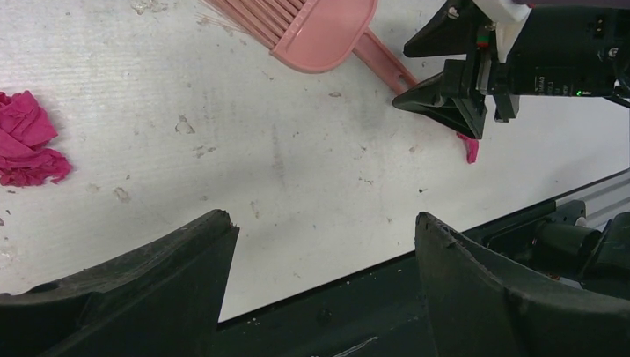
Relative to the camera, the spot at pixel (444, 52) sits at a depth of 12.1in.
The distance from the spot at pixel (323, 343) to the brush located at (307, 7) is 11.0in.
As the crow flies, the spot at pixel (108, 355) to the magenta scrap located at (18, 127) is 7.7in.
